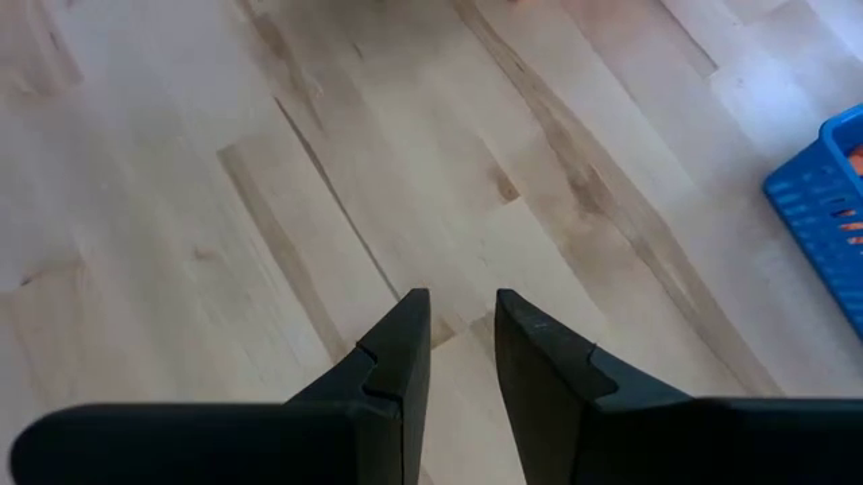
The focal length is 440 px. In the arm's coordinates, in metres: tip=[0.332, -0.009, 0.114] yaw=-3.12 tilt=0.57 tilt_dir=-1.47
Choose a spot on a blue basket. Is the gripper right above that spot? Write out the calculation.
Blue basket: at (813, 189)
Spot straight below the gripper: (462, 324)
Offset right in the image ≈ 0.169 m
Offset up in the image ≈ 0.063 m
Image right, in the arm's axes = (cos(yaw), sin(yaw)) = (cos(-3.12), sin(-3.12)) = (-1.000, -0.022)
Image up, in the arm's axes = (-sin(yaw), cos(yaw)) = (0.022, -1.000)
Move = offset right × image right + offset up × image up = 0.169 × (-1.000, -0.022) + 0.063 × (0.022, -1.000) = (-0.168, -0.067) m
Goal = tip + move = (0.332, -0.009) + (-0.168, -0.067) = (0.164, -0.076) m
Distance to move = √((-0.168)² + (-0.067)²) = 0.181 m
Lined up (within 0.02 m)? 0.181 ≥ 0.02, so no
